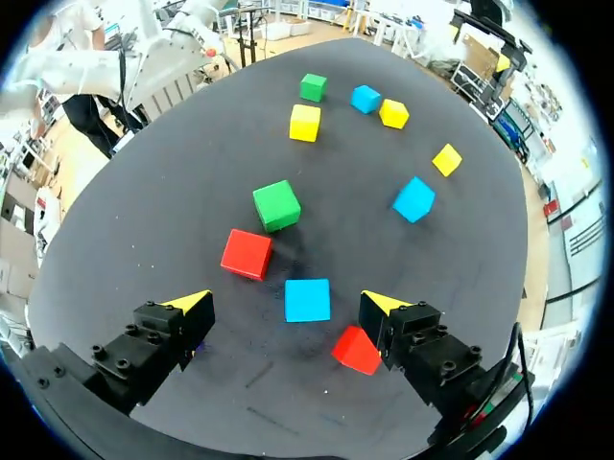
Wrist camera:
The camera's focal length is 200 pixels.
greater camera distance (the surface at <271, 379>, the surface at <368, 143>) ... The surface at <368, 143>
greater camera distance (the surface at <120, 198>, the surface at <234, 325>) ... The surface at <120, 198>
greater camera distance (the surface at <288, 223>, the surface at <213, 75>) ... The surface at <213, 75>
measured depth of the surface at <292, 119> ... 0.194 m
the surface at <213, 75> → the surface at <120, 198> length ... 2.062 m
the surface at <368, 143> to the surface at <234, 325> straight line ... 0.248 m
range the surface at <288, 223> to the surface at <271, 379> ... 0.139 m
